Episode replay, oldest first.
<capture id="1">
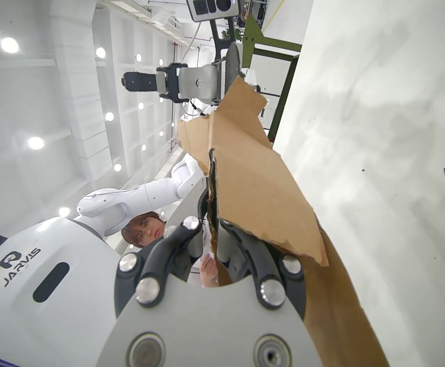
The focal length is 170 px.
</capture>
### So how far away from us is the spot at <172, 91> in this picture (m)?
0.218 metres

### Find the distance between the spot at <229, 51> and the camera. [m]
0.153 metres

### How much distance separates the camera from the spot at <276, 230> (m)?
0.079 metres

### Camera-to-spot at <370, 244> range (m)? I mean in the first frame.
0.183 metres

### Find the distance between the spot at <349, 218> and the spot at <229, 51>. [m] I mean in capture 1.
0.257 metres

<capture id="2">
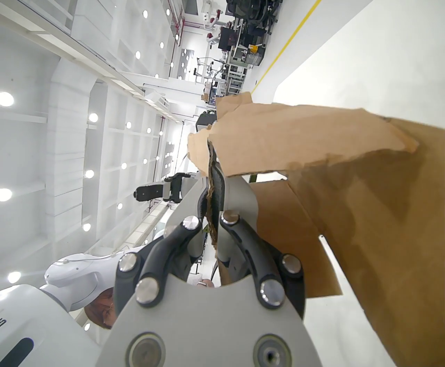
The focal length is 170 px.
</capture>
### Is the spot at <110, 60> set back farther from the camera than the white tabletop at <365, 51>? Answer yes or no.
yes

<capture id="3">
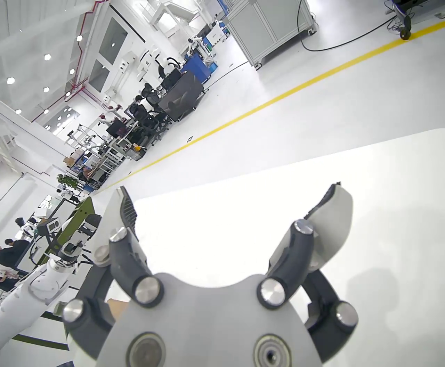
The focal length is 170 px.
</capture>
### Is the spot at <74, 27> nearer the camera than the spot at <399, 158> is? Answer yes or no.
no

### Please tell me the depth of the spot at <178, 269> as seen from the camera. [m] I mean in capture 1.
0.072 metres

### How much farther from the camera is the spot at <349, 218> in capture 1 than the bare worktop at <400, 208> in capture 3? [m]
0.042 metres

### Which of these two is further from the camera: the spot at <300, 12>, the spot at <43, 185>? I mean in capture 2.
the spot at <43, 185>

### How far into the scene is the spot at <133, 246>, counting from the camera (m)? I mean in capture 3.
0.073 metres

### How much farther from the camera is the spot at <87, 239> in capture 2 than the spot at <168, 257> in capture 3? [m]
3.854 metres

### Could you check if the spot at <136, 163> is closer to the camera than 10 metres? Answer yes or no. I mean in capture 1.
yes

